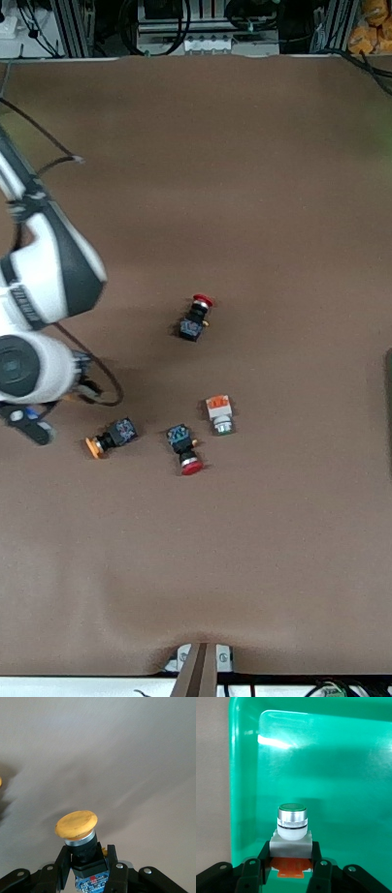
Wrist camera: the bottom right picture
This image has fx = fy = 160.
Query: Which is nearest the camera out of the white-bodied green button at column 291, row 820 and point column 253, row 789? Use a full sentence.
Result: Between the white-bodied green button at column 291, row 820 and point column 253, row 789, the one that comes first in depth is the white-bodied green button at column 291, row 820.
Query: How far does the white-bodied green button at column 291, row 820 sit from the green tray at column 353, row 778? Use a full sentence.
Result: In the real scene, the green tray at column 353, row 778 and the white-bodied green button at column 291, row 820 are separated by 87 mm, point to point.
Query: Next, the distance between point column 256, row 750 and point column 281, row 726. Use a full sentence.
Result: The distance separating point column 256, row 750 and point column 281, row 726 is roughly 37 mm.
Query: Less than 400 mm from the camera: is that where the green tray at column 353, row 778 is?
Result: yes
